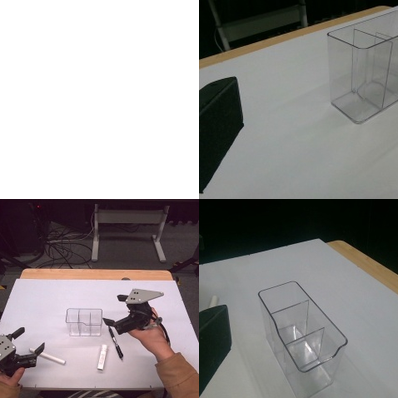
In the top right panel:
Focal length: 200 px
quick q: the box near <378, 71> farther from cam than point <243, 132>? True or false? false
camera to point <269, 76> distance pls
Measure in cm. Somewhere near 37.5 cm.
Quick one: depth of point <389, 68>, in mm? Depth: 224 mm.
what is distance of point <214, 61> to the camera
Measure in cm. Maybe 50.3 cm.
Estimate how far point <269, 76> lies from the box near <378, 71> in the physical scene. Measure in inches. Straight line: 8.3 in.
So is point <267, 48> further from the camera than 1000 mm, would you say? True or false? false
